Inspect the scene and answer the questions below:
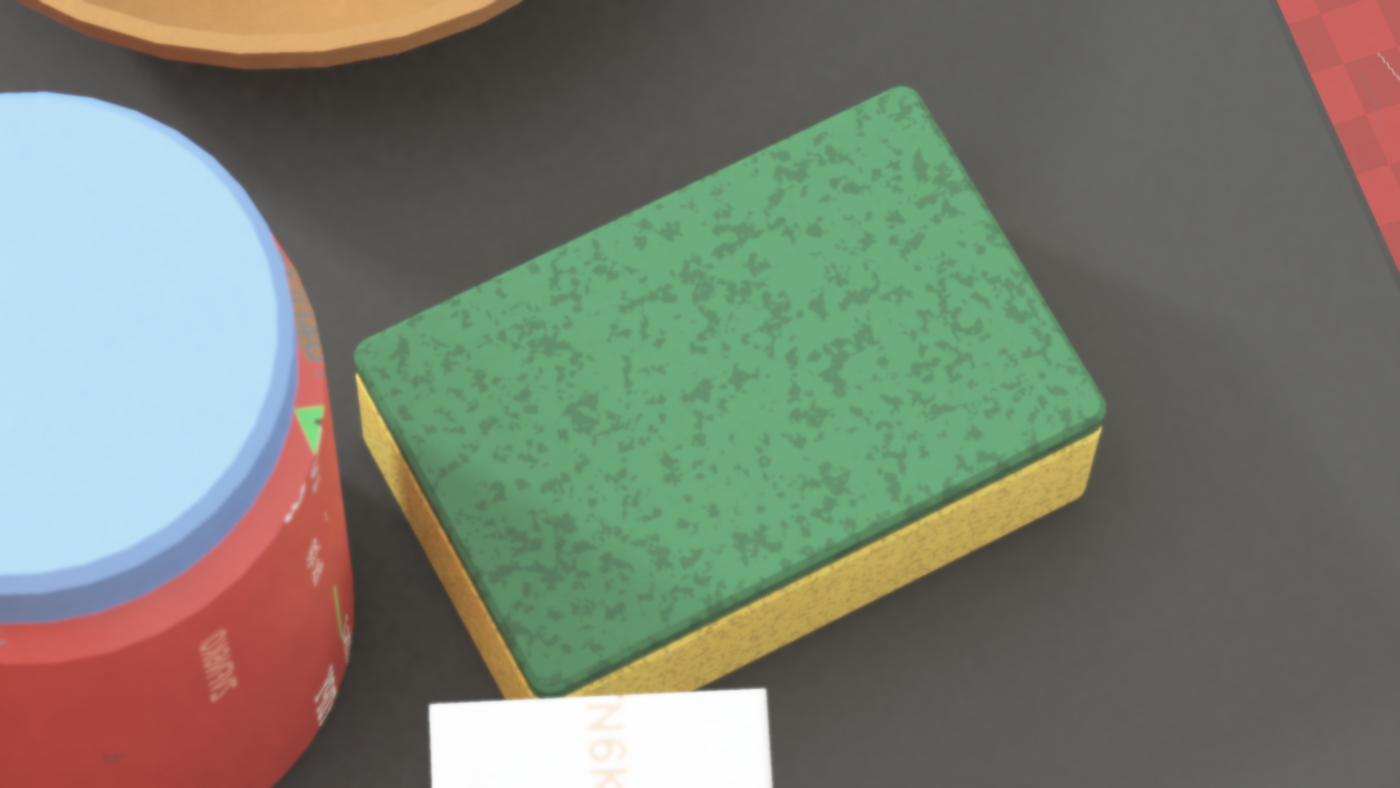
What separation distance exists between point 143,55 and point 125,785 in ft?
0.456

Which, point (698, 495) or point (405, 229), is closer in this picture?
point (698, 495)

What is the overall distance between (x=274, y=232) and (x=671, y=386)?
81 millimetres

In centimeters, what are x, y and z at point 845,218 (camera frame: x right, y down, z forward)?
(2.2, -2.6, 71.2)

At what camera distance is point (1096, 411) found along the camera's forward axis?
2.301ft

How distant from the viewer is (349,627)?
0.710m

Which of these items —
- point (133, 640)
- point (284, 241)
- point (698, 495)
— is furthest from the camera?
point (284, 241)

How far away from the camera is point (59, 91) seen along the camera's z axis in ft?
2.477

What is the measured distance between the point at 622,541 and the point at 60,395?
0.354 ft

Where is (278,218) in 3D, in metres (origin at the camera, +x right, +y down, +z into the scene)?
(-0.066, -0.028, 0.747)

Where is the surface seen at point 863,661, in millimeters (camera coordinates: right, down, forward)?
(25, 41, 721)

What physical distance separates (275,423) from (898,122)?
14.1 cm

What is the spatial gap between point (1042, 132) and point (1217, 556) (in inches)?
2.99

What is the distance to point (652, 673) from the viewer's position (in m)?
0.699

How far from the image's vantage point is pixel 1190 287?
74.6 centimetres

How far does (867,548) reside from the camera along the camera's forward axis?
2.298ft

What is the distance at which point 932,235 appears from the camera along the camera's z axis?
2.335ft

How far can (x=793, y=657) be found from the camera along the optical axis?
0.721 metres

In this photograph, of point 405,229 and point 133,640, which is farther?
point 405,229

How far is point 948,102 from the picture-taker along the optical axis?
758 millimetres

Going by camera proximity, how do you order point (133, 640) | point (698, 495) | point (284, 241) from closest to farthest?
point (133, 640), point (698, 495), point (284, 241)

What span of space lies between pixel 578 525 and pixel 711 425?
2.5 cm
